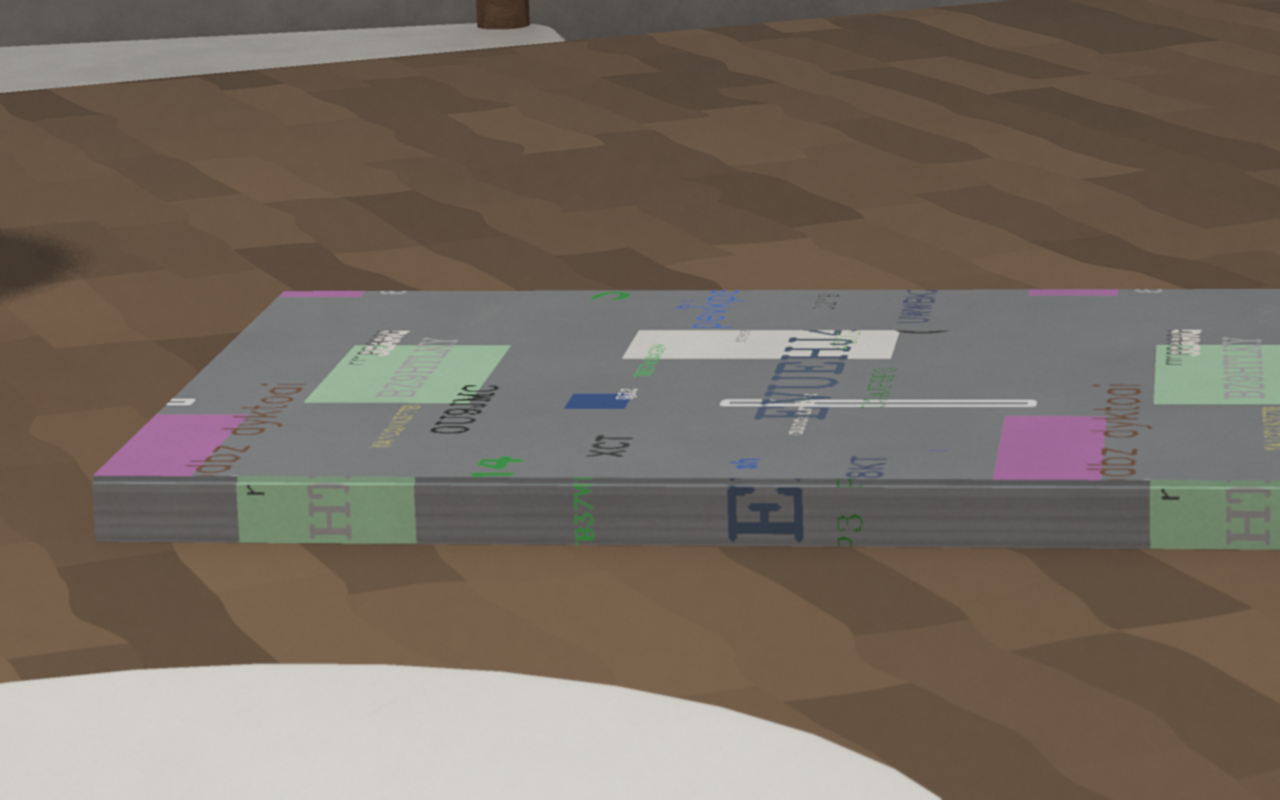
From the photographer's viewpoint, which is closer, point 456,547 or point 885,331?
point 456,547

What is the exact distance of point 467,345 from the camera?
67.7cm

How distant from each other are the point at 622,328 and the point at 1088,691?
187 mm

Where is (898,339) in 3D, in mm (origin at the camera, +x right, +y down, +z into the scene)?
(43, -10, 671)

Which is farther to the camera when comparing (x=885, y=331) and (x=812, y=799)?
(x=885, y=331)

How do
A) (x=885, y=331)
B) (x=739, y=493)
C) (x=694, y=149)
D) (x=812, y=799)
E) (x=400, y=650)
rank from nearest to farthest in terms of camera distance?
1. (x=812, y=799)
2. (x=400, y=650)
3. (x=739, y=493)
4. (x=885, y=331)
5. (x=694, y=149)

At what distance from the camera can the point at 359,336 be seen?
686mm

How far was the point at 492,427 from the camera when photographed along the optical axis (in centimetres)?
62.0

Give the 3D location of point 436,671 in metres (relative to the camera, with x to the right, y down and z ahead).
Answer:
(-0.024, 0.032, 0.477)

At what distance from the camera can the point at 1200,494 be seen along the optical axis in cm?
57.6

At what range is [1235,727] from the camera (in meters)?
0.50

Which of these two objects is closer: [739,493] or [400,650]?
[400,650]

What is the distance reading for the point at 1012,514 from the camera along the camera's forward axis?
581 millimetres

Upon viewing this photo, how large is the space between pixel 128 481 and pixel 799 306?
0.15 metres

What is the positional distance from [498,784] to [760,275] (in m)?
0.33

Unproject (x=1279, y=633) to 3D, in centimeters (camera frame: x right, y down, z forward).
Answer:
(8.6, 3.1, 53.7)

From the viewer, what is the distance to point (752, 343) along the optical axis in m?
0.67

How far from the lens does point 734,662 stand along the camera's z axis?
0.53 m

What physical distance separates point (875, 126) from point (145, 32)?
2.92 meters

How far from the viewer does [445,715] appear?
468 mm

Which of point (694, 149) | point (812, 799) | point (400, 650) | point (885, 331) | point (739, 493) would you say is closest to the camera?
point (812, 799)

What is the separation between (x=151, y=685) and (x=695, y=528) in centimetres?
13.0

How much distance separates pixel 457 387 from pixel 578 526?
6.4cm
